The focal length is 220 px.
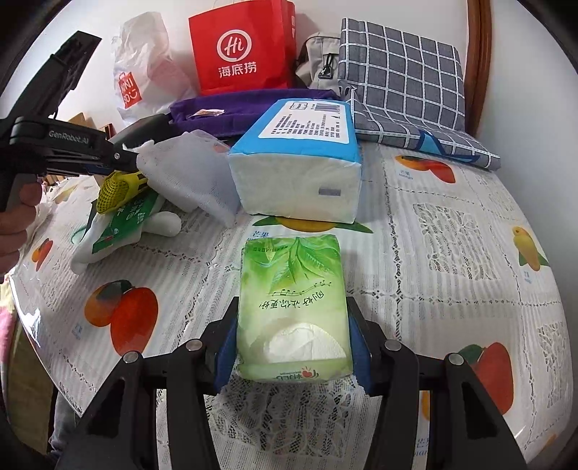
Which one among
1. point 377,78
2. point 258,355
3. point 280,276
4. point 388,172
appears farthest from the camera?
point 377,78

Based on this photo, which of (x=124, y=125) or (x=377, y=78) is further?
(x=124, y=125)

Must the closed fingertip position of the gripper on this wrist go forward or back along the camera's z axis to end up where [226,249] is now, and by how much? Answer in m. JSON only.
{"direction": "forward", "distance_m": 0.022}

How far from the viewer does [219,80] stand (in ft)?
1.321

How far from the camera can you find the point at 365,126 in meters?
0.250

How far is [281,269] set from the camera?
0.360ft

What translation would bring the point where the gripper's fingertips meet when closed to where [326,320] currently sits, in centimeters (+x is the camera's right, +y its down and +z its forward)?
(1.3, -0.4, -3.7)

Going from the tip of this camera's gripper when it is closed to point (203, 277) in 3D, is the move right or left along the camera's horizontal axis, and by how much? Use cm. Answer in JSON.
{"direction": "left", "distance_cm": 6.1}

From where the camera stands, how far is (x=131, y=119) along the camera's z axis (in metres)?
0.425

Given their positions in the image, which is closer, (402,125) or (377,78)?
(402,125)

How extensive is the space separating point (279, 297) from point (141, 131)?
29.6 cm

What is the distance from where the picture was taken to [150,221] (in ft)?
0.481

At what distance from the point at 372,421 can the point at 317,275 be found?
0.082m

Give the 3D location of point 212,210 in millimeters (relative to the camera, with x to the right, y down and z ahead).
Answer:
(-58, -25, 151)

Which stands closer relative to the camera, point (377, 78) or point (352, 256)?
point (352, 256)

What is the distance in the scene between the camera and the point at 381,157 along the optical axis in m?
0.235

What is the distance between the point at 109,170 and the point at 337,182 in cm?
19.5

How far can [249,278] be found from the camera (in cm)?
10.7

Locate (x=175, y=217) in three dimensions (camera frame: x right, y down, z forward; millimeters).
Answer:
(-92, -22, 154)

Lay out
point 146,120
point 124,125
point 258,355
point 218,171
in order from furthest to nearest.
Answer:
1. point 124,125
2. point 146,120
3. point 218,171
4. point 258,355

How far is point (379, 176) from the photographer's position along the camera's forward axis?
20.8 cm

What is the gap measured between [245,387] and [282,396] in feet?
0.063

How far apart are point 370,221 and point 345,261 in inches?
1.83

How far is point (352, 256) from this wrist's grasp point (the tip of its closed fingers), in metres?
0.050

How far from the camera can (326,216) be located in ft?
0.534

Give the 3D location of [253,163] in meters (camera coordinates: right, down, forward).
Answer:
(-0.027, -0.054, 0.137)

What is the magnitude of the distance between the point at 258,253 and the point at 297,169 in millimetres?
60
